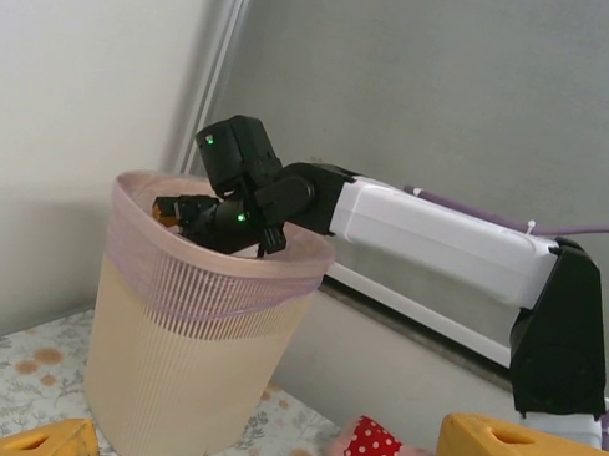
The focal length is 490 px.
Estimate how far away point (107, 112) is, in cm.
77.3
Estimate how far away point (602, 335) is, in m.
0.348
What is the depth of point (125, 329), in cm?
54.3
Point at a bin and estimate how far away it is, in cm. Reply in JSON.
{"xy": [194, 323], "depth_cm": 50.7}
